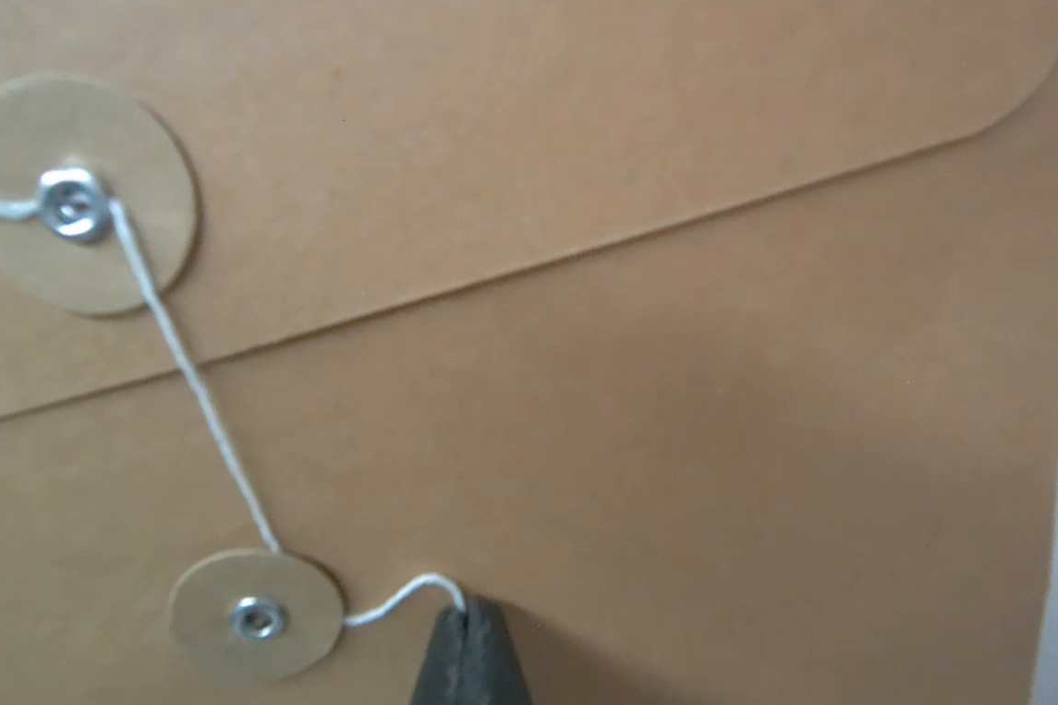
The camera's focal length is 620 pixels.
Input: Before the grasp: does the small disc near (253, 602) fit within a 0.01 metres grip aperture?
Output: No
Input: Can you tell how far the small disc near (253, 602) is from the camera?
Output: About 0.089 metres
